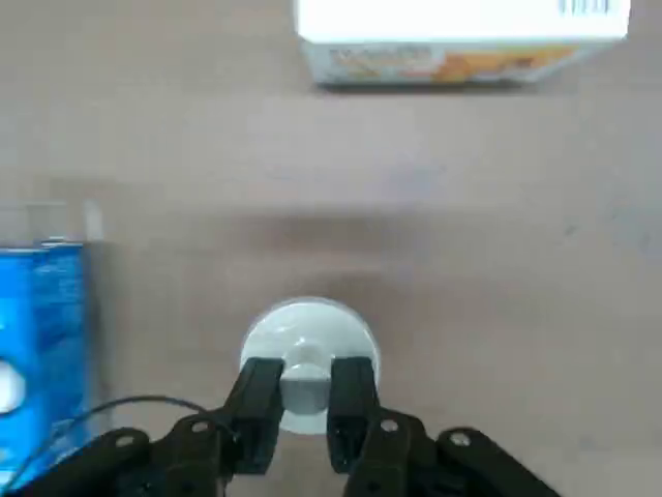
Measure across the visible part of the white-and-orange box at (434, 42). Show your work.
Real size ~ 15.5 cm
Edges: (302, 42), (615, 42)
Apparent size = 615 - 302 = 313 px
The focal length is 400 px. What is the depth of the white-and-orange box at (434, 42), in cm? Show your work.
Depth = focal length * real size / apparent size = 400 * 15.5 / 313 = 19.8 cm
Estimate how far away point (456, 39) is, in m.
0.19
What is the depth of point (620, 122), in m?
0.29
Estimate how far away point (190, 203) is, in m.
0.30
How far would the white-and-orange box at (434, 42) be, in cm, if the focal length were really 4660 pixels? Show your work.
Depth = focal length * real size / apparent size = 4660 * 15.5 / 313 = 230.8 cm
